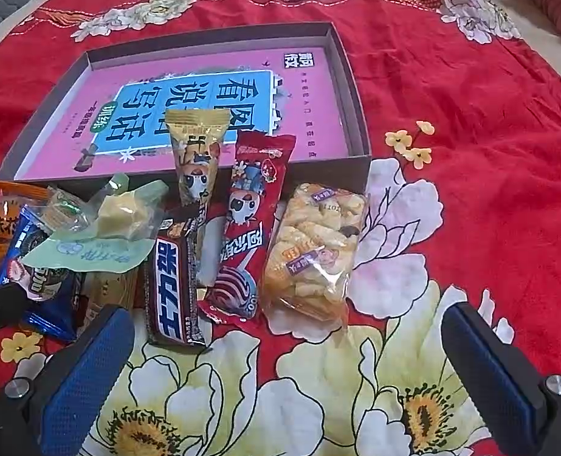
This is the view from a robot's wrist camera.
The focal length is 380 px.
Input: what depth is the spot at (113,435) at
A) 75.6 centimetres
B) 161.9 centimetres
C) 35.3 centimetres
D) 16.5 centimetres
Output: D)
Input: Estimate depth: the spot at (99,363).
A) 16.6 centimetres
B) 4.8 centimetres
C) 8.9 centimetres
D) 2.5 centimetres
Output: C)
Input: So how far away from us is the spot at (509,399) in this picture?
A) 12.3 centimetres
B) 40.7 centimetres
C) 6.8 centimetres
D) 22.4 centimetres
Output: C)
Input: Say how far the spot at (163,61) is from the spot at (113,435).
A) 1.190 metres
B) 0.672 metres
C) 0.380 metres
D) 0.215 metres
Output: C)
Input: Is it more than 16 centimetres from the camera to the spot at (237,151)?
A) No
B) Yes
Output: B)
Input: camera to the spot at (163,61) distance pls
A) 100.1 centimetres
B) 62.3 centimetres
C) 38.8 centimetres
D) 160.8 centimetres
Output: C)
